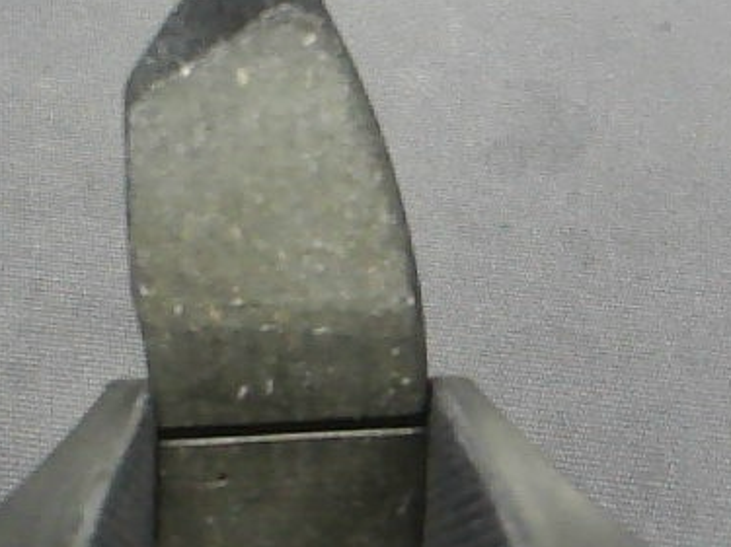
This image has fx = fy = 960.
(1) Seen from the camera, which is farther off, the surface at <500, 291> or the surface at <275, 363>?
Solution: It would be the surface at <500, 291>.
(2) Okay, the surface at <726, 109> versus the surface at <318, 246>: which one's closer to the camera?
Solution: Should be the surface at <318, 246>.
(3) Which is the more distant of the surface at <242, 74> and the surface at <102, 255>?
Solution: It would be the surface at <102, 255>.
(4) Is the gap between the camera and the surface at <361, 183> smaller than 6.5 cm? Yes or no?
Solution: No.
